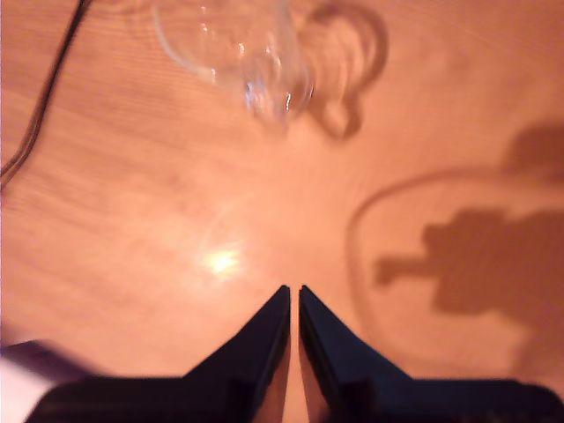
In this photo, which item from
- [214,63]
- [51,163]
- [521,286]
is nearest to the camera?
[521,286]

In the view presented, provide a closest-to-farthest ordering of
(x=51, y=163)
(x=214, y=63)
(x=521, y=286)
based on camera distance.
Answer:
(x=521, y=286), (x=214, y=63), (x=51, y=163)

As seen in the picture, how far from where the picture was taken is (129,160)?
0.313 m

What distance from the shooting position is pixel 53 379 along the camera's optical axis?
1.042ft

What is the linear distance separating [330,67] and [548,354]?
0.238 m

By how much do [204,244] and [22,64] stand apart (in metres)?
0.220

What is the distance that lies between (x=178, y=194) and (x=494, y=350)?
24.4 centimetres

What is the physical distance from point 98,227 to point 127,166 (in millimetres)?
53

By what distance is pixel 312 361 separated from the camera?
99 mm

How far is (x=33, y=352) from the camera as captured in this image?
324mm

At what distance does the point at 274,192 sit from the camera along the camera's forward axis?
11.46 inches

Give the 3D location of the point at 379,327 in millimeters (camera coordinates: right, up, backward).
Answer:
(63, -79, -274)

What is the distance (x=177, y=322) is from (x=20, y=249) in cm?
14.7

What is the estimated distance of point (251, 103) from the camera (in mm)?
296

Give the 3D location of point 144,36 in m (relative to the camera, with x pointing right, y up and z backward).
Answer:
(-0.111, 0.137, -0.314)

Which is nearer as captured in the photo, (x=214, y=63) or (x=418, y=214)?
(x=418, y=214)

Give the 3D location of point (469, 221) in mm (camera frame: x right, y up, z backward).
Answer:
(120, -7, -266)

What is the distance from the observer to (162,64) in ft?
1.018

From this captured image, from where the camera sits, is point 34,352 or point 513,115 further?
point 34,352

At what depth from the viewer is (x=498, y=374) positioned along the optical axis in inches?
10.23

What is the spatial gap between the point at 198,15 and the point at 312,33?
89 millimetres

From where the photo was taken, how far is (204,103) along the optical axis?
0.303 meters

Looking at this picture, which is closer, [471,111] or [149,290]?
[471,111]
